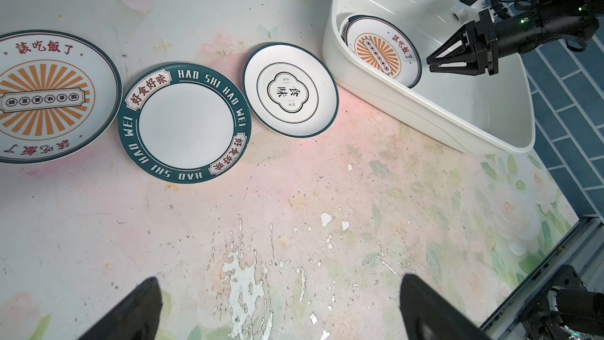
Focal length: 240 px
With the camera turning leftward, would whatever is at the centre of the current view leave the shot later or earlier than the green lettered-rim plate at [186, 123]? earlier
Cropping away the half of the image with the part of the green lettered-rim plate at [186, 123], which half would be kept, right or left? right
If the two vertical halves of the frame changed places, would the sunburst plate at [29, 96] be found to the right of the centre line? yes
